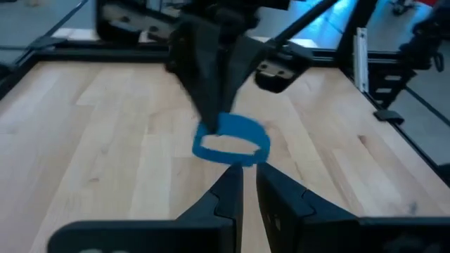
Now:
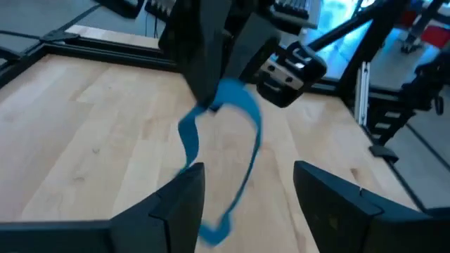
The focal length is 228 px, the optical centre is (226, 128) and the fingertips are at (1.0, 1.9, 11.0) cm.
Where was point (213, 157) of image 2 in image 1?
[221, 142]
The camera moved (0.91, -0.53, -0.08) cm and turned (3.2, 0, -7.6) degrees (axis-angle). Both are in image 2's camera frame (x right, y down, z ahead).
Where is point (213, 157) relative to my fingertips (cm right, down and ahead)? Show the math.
Same point in image 1: (221, 142)
Lens distortion: small
Corrected for the turn = (221, 142) rotated by (-3.2, 0, 7.6) degrees = (218, 154)
Parallax in x = 218 - 213 = 5 px, too small to triangulate
Depth ≈ 36.9 cm
Right of the camera = (x - centre x) × depth / focal length = (213 - 226) × 36.9 / 228 = -2.1 cm
Down from the camera = (y - centre y) × depth / focal length = (157 - 128) × 36.9 / 228 = 4.7 cm
Offset = (right, down, depth) - fingertips = (-2.1, 4.7, 36.9) - (1.0, 1.9, 11.0) = (-3.1, 2.8, 25.9) cm
Between the fingers? no
